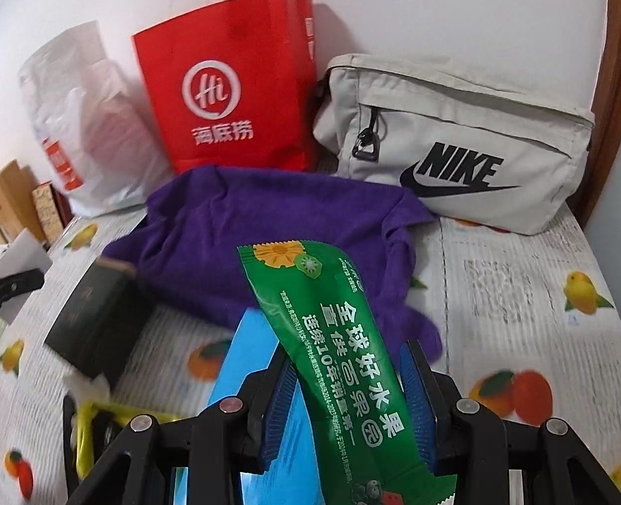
Q: From where this photo was taken, how far away is the point at 293,304? I need it in millimetres.
A: 113 millimetres
Q: closest to cam between the point at 541,223 and the point at 438,451?
A: The point at 438,451
Q: Estimate how far from the lens the point at 526,85 is. I need it in millimetres.
A: 265 millimetres
Q: Need the closer of the point at 387,386 and the point at 464,301 to the camera.
A: The point at 387,386
